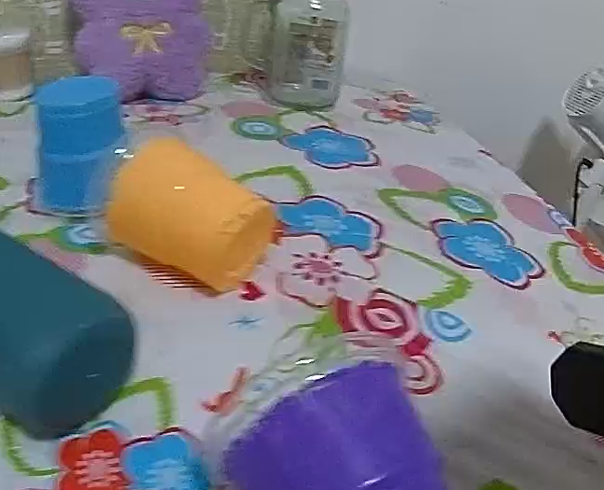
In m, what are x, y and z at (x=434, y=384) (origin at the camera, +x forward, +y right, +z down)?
(0.268, 0.065, 0.065)

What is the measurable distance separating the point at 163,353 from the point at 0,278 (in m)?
0.09

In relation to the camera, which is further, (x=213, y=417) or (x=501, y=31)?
(x=501, y=31)

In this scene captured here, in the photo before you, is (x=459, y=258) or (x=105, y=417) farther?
(x=459, y=258)

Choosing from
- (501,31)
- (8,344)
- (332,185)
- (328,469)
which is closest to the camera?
(328,469)

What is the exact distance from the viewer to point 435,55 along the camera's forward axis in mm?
758

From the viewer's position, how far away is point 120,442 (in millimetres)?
212

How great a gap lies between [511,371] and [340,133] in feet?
1.01

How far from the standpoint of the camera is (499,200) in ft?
1.53

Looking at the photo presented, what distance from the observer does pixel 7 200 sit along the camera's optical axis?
36.7 cm

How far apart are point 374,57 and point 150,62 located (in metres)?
0.32

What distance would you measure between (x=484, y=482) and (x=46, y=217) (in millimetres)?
303

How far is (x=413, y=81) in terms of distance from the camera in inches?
30.33

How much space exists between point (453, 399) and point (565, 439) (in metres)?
0.06

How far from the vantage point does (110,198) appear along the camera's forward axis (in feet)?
0.94

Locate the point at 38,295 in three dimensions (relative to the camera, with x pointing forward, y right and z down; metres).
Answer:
(0.206, -0.102, 0.017)

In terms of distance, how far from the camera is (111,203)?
28.8cm

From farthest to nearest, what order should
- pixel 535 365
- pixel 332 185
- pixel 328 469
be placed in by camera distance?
1. pixel 332 185
2. pixel 535 365
3. pixel 328 469

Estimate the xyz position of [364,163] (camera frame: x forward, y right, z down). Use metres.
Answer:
(0.479, 0.053, -0.069)

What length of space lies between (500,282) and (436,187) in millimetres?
128

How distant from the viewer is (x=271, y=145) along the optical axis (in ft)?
1.60

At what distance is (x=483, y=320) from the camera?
1.040 ft

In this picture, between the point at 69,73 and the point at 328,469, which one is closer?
the point at 328,469
